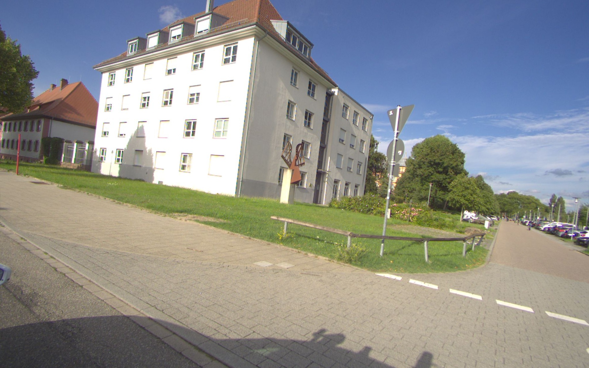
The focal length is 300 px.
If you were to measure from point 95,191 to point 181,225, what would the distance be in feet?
27.5

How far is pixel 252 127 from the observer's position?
22.0 m

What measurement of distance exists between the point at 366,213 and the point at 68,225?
2155cm

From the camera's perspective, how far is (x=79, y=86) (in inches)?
1994

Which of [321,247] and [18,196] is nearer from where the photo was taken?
[321,247]

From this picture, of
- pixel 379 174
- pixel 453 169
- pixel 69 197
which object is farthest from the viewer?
pixel 379 174

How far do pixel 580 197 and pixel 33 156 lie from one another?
7356 cm

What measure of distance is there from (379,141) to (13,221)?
234 feet

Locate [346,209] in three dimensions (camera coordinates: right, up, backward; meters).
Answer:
(4.46, -1.46, -26.42)

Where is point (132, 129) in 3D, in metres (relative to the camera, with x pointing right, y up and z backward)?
(-16.12, 5.97, -29.95)

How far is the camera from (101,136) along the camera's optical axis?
111ft

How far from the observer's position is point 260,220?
11071mm

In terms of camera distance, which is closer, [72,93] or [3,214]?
[3,214]

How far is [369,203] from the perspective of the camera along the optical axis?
2536 cm

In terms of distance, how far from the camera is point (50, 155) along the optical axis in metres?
43.3

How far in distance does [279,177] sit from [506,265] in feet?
58.4

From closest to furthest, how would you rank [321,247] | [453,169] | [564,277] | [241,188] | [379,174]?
[321,247]
[564,277]
[241,188]
[453,169]
[379,174]

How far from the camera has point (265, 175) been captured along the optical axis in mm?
23732

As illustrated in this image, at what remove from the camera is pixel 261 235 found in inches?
326

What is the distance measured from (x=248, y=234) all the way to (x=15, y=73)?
21.7 meters

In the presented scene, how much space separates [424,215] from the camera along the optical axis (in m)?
26.6

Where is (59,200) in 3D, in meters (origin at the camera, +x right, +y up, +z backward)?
(-8.74, -0.29, -11.21)
